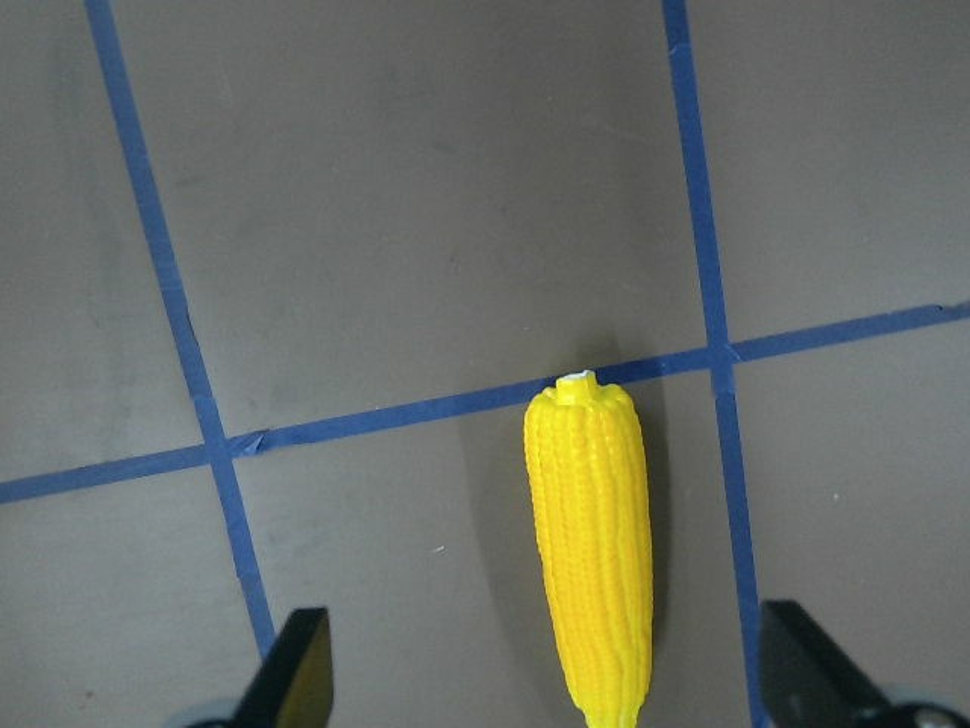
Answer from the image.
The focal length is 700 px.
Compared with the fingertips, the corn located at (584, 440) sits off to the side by 1in to the right.
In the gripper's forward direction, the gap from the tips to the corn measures 5in.
